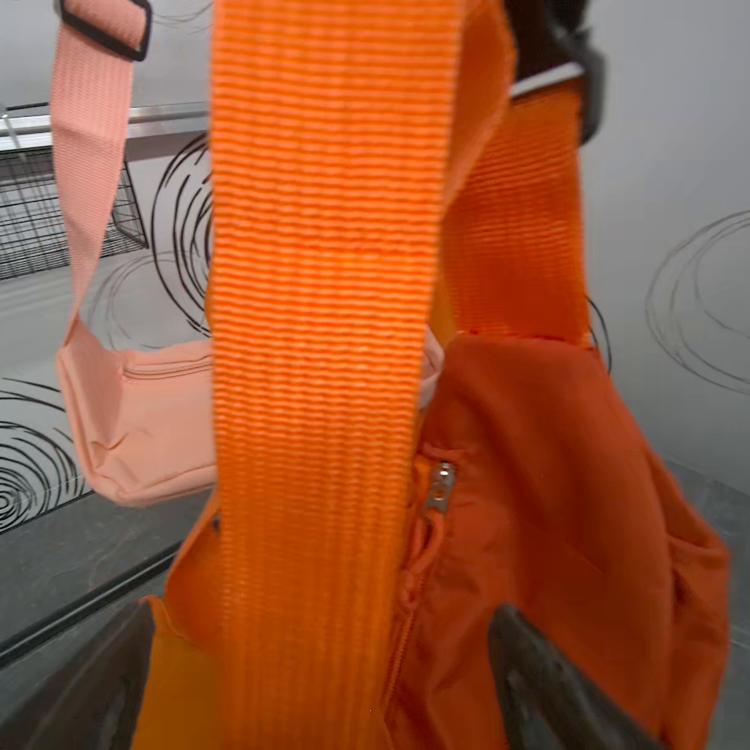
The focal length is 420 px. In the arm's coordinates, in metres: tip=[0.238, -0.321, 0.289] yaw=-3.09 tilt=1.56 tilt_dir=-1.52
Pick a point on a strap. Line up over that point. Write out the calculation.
Strap: at (92, 74)
Spot straight below the gripper: below the picture
Error right in the picture: about -0.107 m
Error up in the picture: about 0.198 m
Picture right, in the arm's axes = (cos(yaw), sin(yaw)) = (cos(-3.09), sin(-3.09)) = (-0.999, -0.052)
Picture up, in the arm's axes = (-sin(yaw), cos(yaw)) = (0.052, -0.999)
Move = error right * picture right + error up * picture up = -0.107 * (-0.999, -0.052) + 0.198 * (0.052, -0.999) = (0.117, -0.192) m
New position = tip + move = (0.238, -0.321) + (0.117, -0.192) = (0.355, -0.513) m
Distance to move = sqrt(0.117^2 + (-0.192)^2) = 0.225 m
Lined up before the move (within 0.02 m)? 0.225 >= 0.02, so no
